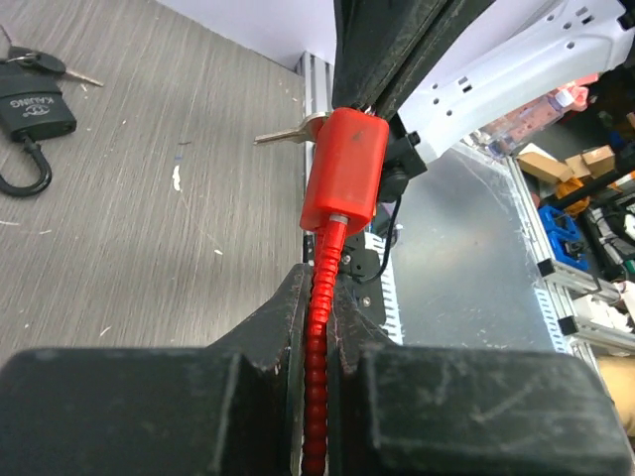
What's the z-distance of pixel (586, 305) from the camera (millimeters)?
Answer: 755 mm.
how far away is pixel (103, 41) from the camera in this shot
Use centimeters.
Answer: 43.9 cm.
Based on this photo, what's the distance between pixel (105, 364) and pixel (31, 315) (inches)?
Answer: 12.4 in.
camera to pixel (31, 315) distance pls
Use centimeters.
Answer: 28.1 cm.
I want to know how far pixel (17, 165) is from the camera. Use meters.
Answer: 0.326 m.
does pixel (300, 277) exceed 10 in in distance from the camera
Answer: No.
